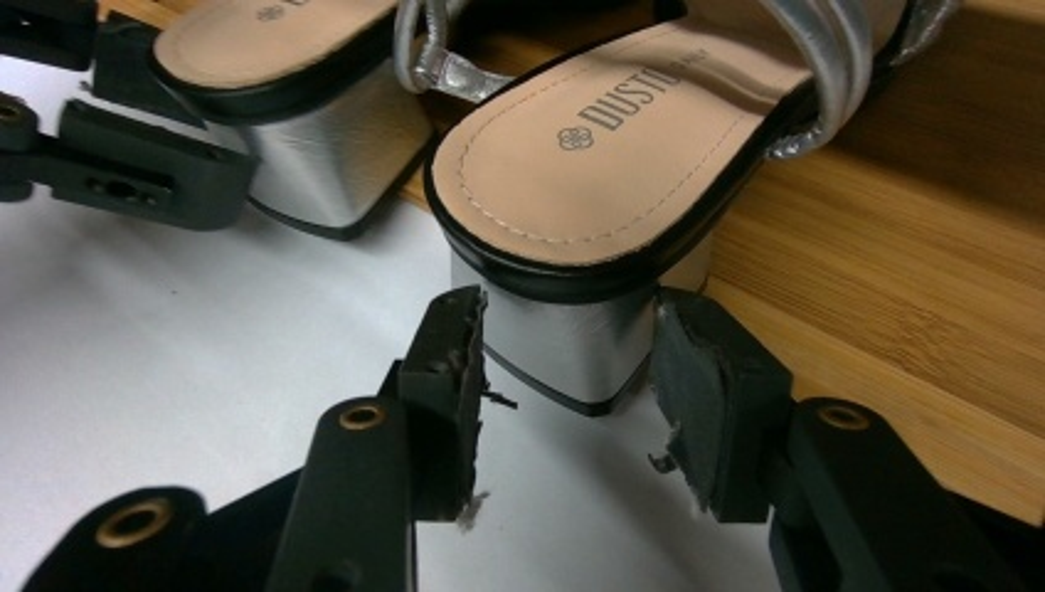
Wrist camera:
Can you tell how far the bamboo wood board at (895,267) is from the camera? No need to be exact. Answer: 6 inches
